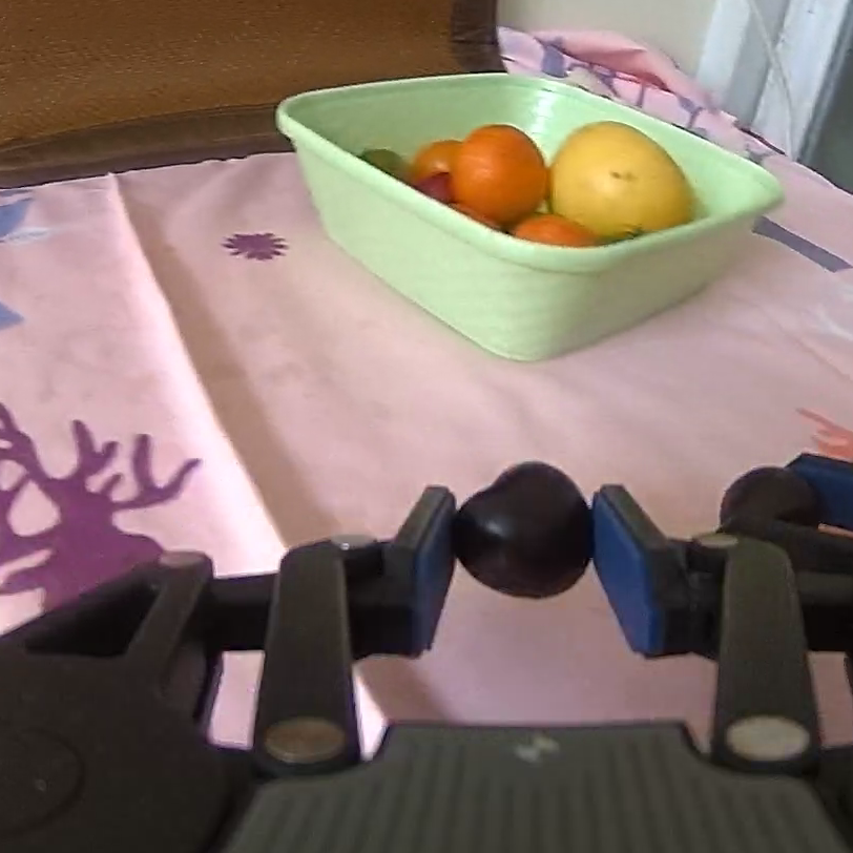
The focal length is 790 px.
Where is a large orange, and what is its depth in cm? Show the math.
Location: (501, 177)
Edge pixels: (458, 151), (545, 195)
Size in pixels = √((545 - 458)² + (195 - 151)²) = 97 px
True size ≈ 3.9 cm
Depth = focal length × true size / size in pixels = 790 × 3.9 / 97 = 31.8 cm
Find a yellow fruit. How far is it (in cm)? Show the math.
Location: (618, 181)
Edge pixels: (551, 192), (678, 166)
Size in pixels = √((678 - 551)² + (192 - 166)²) = 130 px
True size ≈ 5.2 cm
Depth = focal length × true size / size in pixels = 790 × 5.2 / 130 = 31.6 cm
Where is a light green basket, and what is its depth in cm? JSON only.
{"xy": [524, 299], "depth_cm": 24.7}
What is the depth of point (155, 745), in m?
0.053
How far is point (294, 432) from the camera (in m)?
0.221
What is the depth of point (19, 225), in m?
0.289
